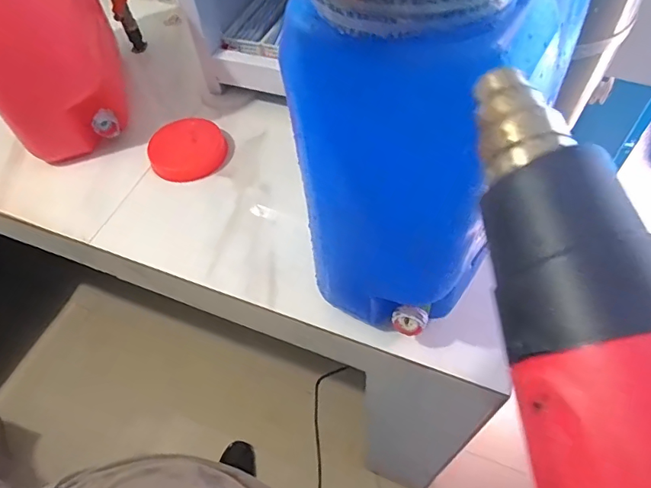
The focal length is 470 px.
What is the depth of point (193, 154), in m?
0.738
